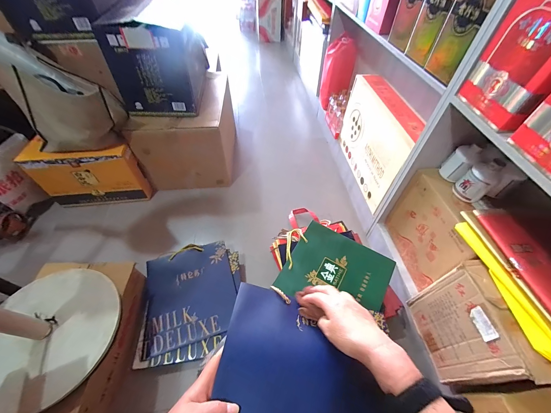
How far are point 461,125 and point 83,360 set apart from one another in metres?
1.10

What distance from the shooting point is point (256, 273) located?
0.90 meters

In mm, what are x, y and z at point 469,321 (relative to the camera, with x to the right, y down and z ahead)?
(425, 252, 521)

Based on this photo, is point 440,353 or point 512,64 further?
point 440,353

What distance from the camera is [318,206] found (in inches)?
45.95

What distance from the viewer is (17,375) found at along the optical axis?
0.52 m

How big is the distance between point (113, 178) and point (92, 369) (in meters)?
0.72

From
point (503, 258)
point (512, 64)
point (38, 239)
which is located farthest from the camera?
point (38, 239)

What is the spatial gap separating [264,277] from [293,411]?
57.3cm

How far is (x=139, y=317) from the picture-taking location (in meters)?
0.77

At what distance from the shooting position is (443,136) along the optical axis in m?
0.63

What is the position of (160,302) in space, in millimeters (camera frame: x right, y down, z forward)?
(-382, 320, 790)

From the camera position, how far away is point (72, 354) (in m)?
0.56

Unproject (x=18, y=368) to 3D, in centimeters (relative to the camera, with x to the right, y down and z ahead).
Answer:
(-58.5, 37.1, 54.3)

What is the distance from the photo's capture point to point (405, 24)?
0.69 metres

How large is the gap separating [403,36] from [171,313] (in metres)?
1.11

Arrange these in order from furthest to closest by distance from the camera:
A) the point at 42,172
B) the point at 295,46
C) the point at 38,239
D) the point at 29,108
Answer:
1. the point at 295,46
2. the point at 38,239
3. the point at 42,172
4. the point at 29,108

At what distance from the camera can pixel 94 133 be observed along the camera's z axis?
0.83m

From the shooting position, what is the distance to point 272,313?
1.364ft

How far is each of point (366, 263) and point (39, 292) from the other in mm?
970

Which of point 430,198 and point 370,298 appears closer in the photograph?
point 430,198

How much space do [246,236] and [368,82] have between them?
804 millimetres
